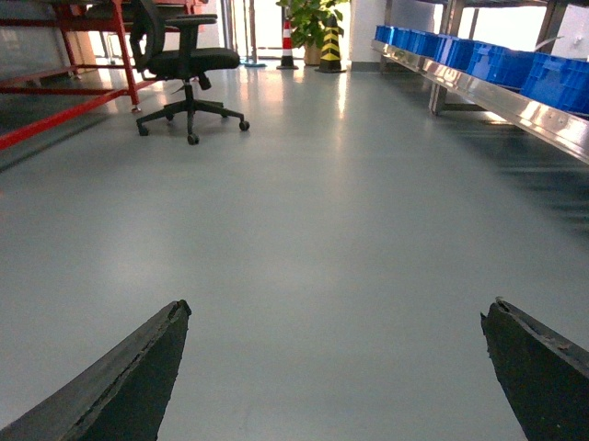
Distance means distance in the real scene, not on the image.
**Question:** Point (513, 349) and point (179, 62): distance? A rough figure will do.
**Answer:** ~2.1 metres

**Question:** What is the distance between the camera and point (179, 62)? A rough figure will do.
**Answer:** 1.9 metres, roughly.

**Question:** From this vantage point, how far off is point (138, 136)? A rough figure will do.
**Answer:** That's 2.1 metres.

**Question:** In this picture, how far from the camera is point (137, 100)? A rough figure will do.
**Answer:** About 2.6 metres.

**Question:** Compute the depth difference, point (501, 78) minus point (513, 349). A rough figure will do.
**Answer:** By about 1.5 metres.

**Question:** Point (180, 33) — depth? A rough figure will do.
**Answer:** The depth is 1.9 metres.

